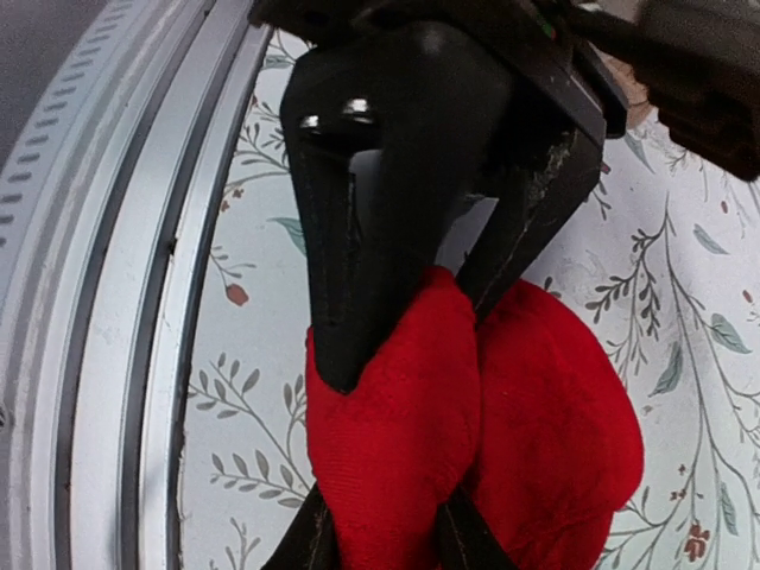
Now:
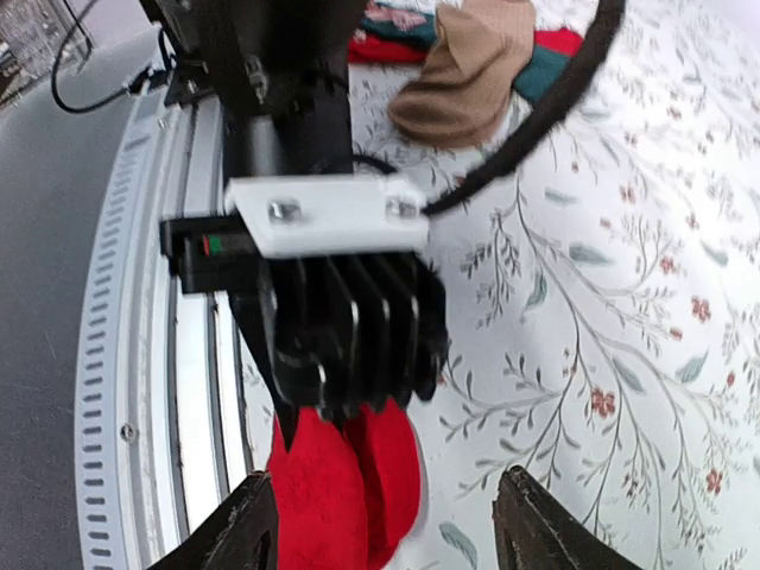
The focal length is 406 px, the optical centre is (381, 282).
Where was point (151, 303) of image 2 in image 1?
[77, 212]
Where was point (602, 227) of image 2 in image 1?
[744, 298]
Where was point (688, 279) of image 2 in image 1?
out of view
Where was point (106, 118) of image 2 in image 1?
out of view
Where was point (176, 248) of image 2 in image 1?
moved
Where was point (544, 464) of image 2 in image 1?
out of view
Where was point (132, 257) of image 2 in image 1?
[76, 133]
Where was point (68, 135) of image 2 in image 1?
out of view
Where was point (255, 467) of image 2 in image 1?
[184, 548]
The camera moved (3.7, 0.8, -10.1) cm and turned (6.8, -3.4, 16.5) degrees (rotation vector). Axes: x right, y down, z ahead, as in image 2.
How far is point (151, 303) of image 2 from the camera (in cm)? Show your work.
In image 1: (77, 212)
Lens distortion: too large to triangulate
Depth ≈ 23.7 cm
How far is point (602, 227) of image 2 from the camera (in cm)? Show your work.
In image 1: (744, 298)
Lens distortion: too large to triangulate
Depth ≈ 23.0 cm
